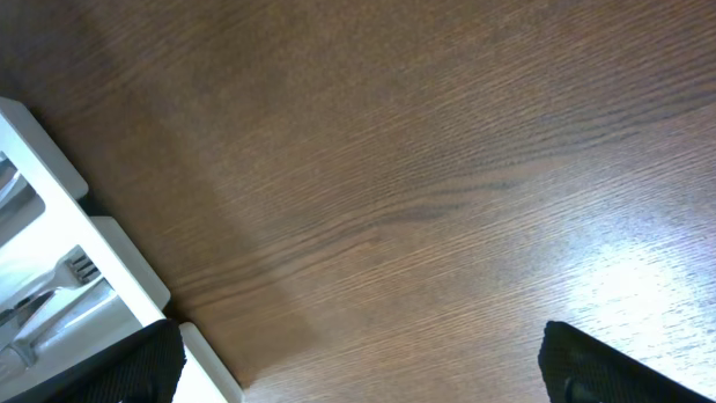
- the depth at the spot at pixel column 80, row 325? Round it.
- approximately 0.32m
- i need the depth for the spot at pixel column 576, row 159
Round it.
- approximately 0.23m
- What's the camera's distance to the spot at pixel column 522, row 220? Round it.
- approximately 0.25m
